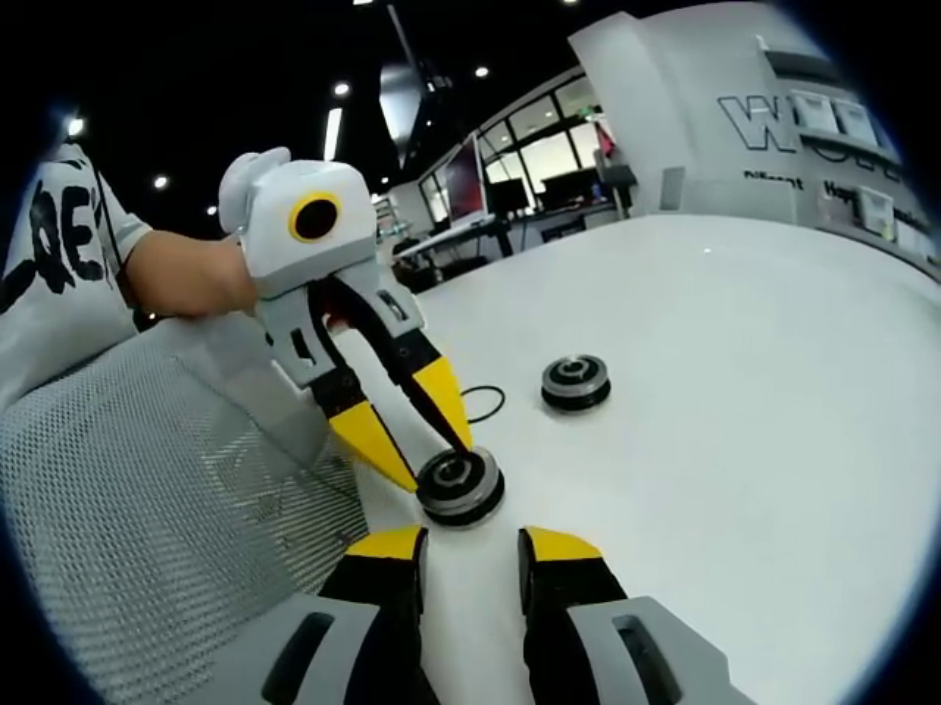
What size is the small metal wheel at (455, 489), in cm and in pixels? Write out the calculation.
Real span ≈ 3.9 cm
Edges: (423, 508), (498, 466)
Span in pixels = √((498 − 423)² + (508 − 466)²) = 86 px
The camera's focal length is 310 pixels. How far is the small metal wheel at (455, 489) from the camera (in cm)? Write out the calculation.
Depth = focal length × real span / span in pixels = 310 × 3.9 / 86 = 14.1 cm
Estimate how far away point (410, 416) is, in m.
0.231
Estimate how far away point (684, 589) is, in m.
0.074
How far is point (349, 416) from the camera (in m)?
0.130
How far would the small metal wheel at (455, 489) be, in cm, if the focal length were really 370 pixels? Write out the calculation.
Depth = focal length × real span / span in pixels = 370 × 3.9 / 86 = 16.8 cm
